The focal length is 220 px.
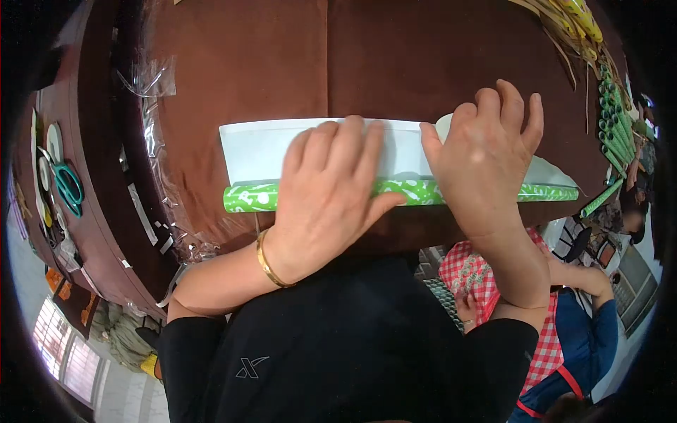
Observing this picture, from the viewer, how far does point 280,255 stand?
17.8 centimetres

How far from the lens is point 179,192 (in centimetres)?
21.8

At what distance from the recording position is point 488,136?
127mm

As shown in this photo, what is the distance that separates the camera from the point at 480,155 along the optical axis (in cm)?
13.2

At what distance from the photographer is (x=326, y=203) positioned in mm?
163

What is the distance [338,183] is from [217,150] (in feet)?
0.467

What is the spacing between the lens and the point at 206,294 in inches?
7.80

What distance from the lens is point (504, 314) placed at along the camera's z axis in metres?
0.196

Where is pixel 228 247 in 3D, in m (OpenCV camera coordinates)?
(-0.150, 0.050, 0.265)

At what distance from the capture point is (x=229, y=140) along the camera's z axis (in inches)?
7.69

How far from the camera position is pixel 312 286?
0.261 m

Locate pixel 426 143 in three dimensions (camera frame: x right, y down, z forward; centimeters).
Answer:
(8.5, -6.5, 19.0)

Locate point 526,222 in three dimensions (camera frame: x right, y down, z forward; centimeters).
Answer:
(35.3, 2.2, 28.9)
